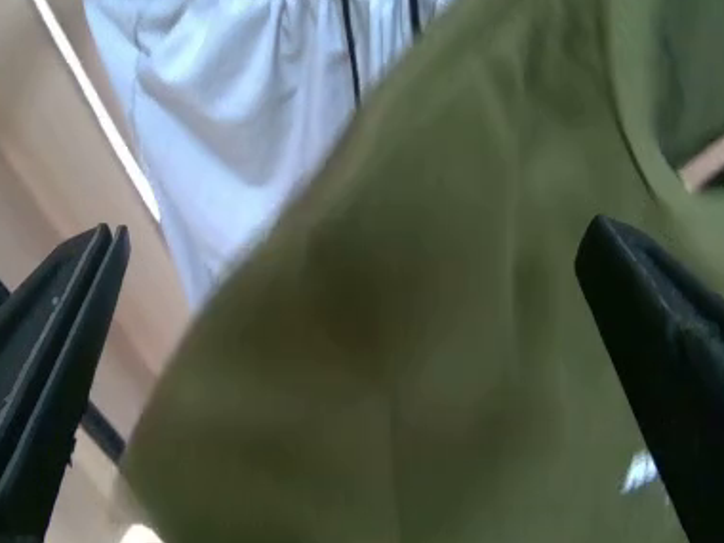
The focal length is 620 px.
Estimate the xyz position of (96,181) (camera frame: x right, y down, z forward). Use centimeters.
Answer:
(-32.7, -11.0, 72.6)

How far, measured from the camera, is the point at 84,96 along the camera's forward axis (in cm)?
63.5

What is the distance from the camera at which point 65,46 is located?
614 millimetres

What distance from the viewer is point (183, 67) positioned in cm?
46.0

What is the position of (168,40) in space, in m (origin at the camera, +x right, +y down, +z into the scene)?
(-0.149, -0.176, 0.457)

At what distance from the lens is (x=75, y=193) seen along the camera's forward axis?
2.371ft

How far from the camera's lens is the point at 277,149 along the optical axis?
1.716 feet

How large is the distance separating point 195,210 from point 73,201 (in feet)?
0.75

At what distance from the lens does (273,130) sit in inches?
19.83

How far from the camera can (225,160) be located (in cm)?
54.9

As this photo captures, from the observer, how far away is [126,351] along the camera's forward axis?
0.87 metres

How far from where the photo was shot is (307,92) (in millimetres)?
481

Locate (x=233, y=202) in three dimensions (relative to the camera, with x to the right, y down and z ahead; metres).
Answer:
(-0.127, -0.067, 0.591)

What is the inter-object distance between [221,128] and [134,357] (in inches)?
19.71

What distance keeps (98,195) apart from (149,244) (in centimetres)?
8.9

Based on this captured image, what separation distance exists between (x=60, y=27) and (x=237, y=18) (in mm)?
297
